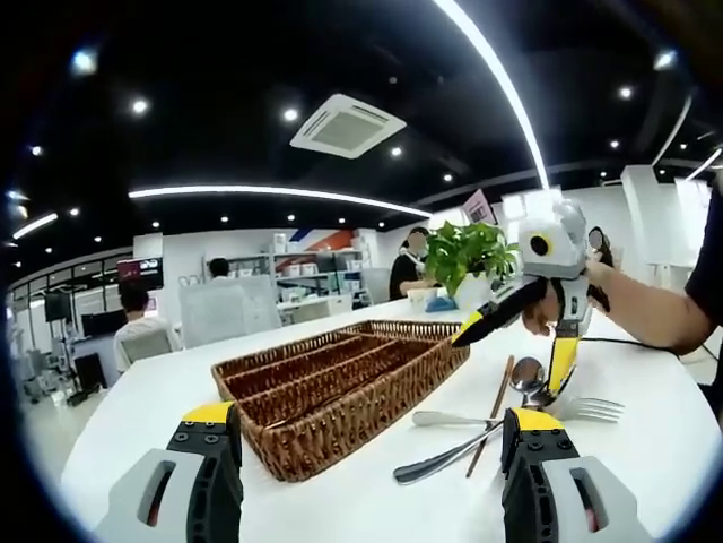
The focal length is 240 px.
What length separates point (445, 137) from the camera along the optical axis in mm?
2337

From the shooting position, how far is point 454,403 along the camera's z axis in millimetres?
213

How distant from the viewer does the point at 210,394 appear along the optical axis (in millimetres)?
296

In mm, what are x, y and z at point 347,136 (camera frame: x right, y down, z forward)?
(-257, -1493, 1950)

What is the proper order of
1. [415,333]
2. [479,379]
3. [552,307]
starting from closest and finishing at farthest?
[552,307]
[479,379]
[415,333]

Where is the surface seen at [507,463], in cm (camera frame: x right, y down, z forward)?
(5.0, 6.5, 6.2)

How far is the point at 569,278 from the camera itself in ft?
0.601

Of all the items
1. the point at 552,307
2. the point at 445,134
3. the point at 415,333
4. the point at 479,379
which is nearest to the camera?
the point at 552,307

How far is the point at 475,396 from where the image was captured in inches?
8.56

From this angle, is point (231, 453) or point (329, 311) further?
point (329, 311)

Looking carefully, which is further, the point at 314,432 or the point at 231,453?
the point at 314,432

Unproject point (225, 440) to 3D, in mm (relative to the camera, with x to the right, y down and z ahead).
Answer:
(-55, 56, 63)

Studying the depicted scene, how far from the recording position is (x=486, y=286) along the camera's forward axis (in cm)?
71.4

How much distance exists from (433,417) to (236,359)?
289 millimetres

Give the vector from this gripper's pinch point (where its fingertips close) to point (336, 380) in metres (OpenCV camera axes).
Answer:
(-0.042, 0.055, 0.142)

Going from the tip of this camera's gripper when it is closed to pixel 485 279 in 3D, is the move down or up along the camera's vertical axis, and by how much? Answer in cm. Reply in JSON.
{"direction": "up", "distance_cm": 8.6}

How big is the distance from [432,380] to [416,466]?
0.137 metres

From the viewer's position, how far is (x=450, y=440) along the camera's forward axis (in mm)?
155

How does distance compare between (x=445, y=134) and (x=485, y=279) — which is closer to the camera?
(x=485, y=279)

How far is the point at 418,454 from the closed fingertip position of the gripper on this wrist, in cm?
8.2

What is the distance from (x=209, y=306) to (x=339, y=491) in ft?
3.205

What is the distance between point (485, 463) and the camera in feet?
0.388

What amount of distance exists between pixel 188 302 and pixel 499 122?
3.172m

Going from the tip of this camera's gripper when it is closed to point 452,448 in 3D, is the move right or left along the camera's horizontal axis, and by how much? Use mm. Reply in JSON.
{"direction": "right", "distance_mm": 62}

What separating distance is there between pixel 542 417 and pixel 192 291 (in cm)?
109.4

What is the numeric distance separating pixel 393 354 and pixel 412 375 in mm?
105

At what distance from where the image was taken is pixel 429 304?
2.780 feet
